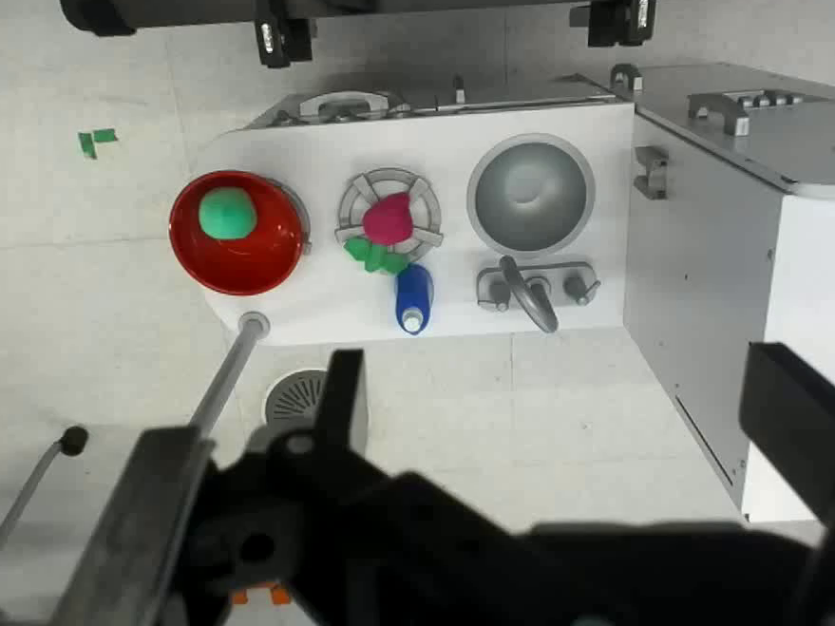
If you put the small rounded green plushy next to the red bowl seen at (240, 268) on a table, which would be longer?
The red bowl.
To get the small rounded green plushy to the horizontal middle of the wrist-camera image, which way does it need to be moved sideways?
Right.
